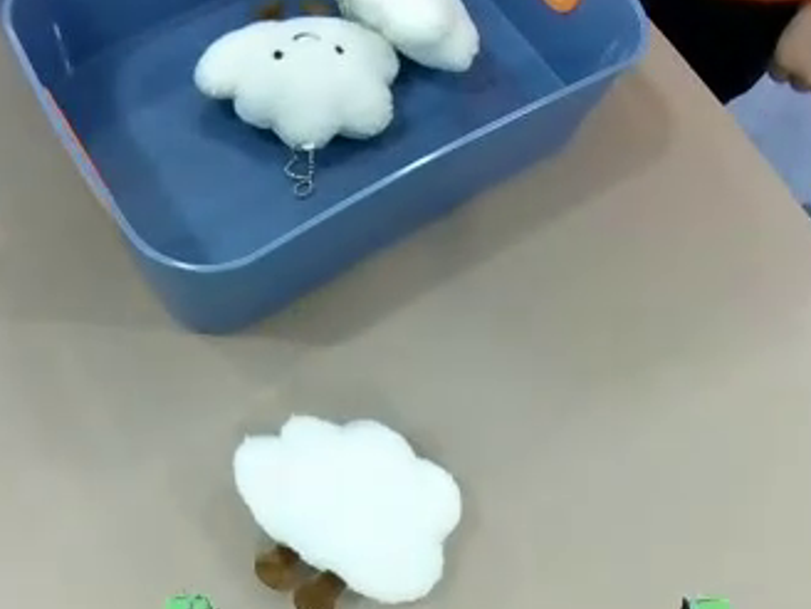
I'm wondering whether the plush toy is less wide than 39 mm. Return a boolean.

false

